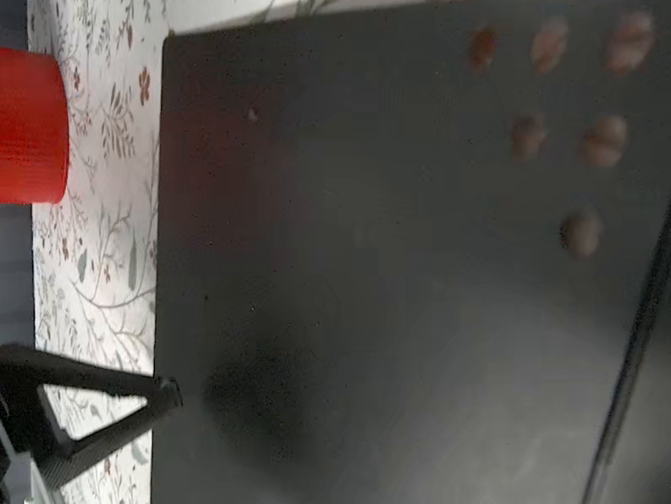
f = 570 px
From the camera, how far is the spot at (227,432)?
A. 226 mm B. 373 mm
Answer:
A.
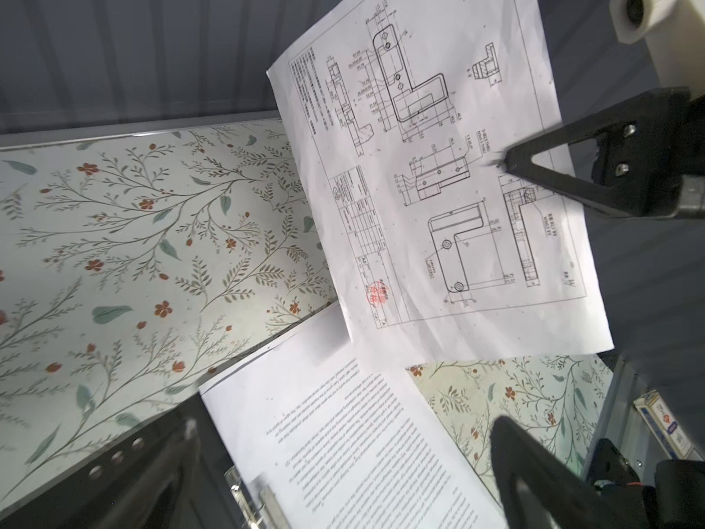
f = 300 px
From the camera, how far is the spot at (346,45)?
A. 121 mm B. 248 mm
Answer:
B.
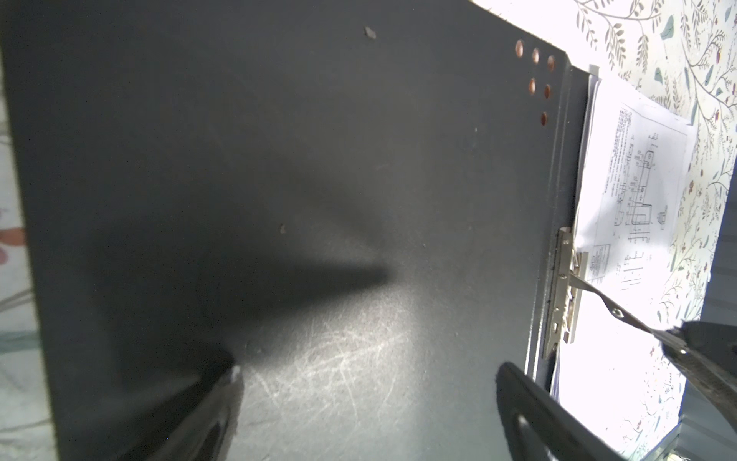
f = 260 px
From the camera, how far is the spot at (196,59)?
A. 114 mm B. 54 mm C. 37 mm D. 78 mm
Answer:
D.
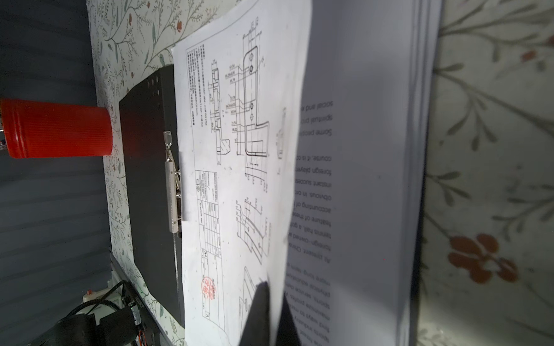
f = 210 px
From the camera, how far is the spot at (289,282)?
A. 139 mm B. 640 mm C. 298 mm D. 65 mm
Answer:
A.
